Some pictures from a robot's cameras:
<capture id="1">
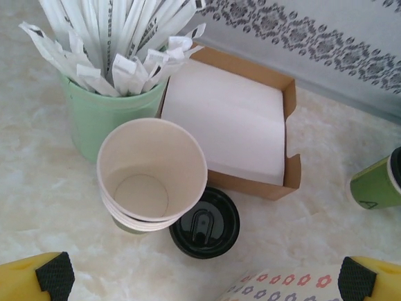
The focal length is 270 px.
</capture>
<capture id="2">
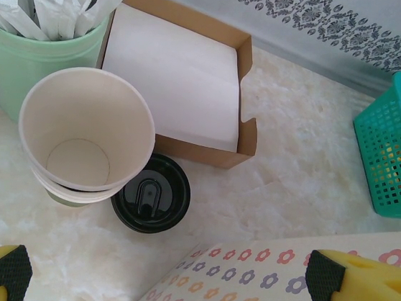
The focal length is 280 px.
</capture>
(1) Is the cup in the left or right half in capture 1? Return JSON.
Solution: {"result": "right"}
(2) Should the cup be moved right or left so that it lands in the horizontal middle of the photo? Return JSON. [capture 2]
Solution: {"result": "right"}
